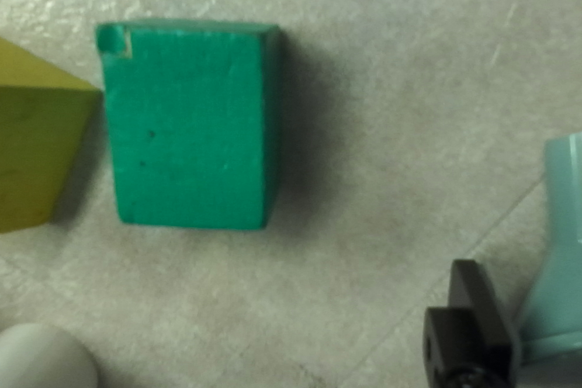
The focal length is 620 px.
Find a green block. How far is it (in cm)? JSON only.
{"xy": [193, 90], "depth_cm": 12.2}
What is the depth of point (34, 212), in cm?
16.0
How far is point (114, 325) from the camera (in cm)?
18.1
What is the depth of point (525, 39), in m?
0.146
